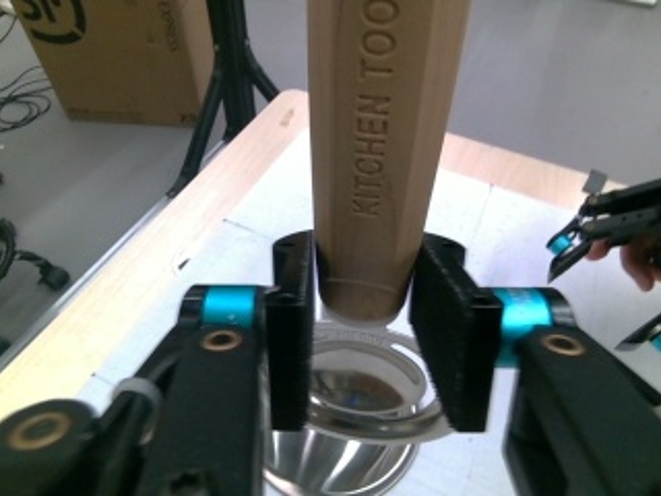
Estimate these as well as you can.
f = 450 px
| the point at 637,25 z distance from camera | 2.24 m |
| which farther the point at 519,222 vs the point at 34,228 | the point at 34,228 |
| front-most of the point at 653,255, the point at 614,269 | the point at 653,255 |
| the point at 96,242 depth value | 1.25 m |
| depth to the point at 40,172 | 1.41 m |
